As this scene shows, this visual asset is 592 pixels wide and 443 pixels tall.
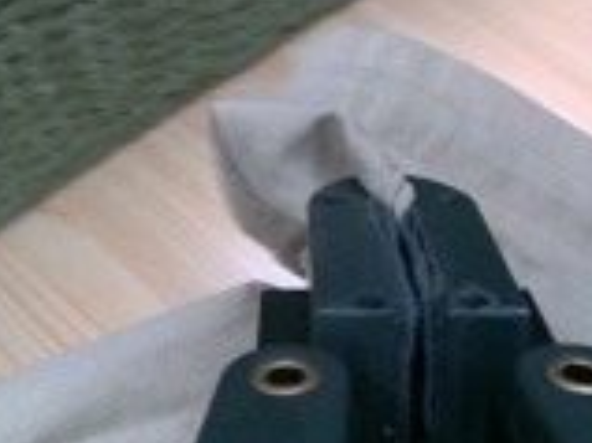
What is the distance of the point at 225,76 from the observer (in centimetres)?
30.0

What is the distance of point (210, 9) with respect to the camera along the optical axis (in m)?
0.264

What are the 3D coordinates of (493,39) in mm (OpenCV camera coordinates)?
(78, -72, 314)

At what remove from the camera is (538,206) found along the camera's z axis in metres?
0.241

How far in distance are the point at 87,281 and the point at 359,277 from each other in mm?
194

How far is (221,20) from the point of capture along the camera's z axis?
273mm

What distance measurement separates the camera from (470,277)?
8.3 cm

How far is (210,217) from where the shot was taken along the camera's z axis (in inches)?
10.80

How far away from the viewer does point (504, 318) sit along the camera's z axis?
0.078 m

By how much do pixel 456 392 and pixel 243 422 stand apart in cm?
2.4

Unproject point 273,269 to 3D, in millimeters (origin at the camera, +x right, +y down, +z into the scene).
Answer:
(-7, 16, 265)

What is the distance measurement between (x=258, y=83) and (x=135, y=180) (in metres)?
0.059

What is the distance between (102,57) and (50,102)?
0.021 m

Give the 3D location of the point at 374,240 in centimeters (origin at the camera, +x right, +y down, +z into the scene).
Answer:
(0.9, 0.2, 9.3)

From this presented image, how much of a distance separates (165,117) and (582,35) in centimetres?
16.7

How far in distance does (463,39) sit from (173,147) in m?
0.121

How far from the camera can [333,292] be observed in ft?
0.270

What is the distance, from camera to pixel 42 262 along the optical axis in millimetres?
267
